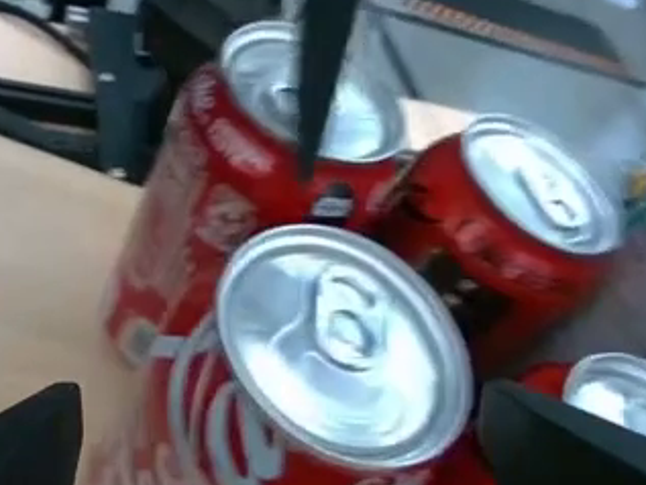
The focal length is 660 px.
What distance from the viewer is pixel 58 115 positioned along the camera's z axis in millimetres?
488

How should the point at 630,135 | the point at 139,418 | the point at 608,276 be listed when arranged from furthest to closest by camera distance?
the point at 630,135 > the point at 608,276 > the point at 139,418

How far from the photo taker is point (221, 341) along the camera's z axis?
0.378 feet

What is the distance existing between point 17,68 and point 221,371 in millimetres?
484

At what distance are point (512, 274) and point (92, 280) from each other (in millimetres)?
157

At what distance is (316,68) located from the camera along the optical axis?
122 millimetres

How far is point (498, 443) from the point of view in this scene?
0.339ft

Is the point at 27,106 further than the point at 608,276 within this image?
Yes

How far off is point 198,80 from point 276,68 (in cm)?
2.1

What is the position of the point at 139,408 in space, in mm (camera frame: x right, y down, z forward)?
(-42, 38, 145)

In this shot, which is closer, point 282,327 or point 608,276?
point 282,327

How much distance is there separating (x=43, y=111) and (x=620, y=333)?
423mm

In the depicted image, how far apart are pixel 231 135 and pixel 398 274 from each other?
5.5 centimetres

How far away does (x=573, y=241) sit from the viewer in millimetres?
193

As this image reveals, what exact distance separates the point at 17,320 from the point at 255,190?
0.388 feet

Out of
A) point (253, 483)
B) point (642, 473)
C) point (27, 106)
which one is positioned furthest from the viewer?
point (27, 106)

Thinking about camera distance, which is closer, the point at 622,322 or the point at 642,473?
the point at 642,473

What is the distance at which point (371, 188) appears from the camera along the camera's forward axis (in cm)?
17.9

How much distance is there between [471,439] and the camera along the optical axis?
0.523 feet

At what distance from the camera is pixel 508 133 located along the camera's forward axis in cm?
21.4

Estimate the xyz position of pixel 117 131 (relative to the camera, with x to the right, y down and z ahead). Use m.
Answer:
(-0.155, -0.083, 0.485)

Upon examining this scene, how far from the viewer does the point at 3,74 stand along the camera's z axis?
1.641 feet

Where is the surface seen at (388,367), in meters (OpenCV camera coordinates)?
(0.012, 0.024, 0.129)
